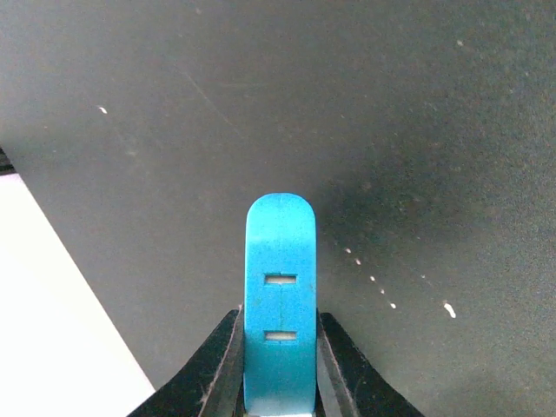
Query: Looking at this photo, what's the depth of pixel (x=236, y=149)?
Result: Roughly 16.0 cm
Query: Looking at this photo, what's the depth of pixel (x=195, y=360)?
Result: Roughly 6.7 cm
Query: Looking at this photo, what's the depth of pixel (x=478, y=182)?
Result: Roughly 10.2 cm
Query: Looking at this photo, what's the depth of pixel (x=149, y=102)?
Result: Roughly 19.1 cm
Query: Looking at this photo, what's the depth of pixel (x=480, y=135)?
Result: Roughly 9.8 cm
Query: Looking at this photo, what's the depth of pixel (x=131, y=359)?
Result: Roughly 35.0 cm
